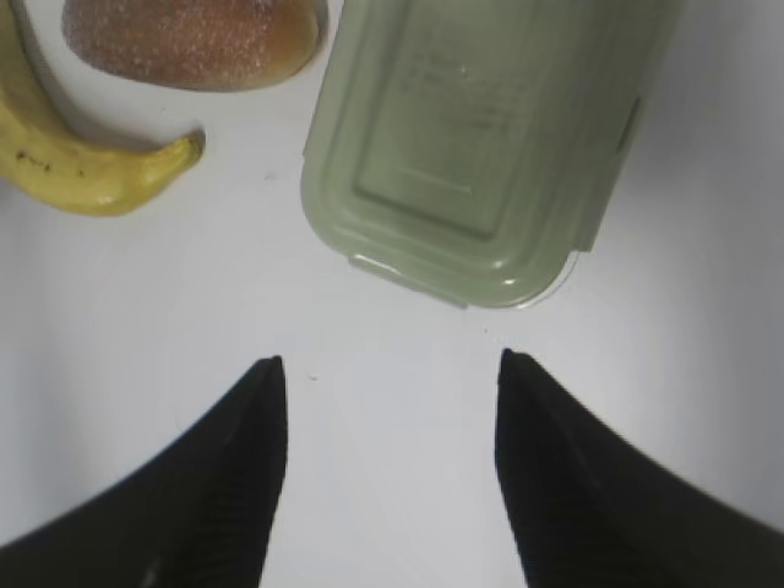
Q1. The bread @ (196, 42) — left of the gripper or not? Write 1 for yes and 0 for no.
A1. 1

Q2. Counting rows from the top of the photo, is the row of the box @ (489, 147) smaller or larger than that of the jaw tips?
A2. The row number is smaller for the box @ (489, 147).

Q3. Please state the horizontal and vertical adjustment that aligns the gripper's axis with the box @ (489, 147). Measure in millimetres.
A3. In the end effector's frame, pointing the fingers straight at the box @ (489, 147) calls for a shift of 36 mm to the right and 28 mm up.

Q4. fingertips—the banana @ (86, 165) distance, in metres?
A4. Distance is 0.241 m.

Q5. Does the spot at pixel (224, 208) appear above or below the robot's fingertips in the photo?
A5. The spot at pixel (224, 208) appears above the robot's fingertips in the photo.

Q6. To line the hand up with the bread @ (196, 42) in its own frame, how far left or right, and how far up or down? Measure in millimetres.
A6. Shift 74 mm to the left and 57 mm up.

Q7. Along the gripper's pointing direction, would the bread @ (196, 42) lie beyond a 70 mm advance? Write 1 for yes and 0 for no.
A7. 1

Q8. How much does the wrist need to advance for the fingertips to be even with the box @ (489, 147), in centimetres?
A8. The box @ (489, 147) is 10.1 cm ahead.

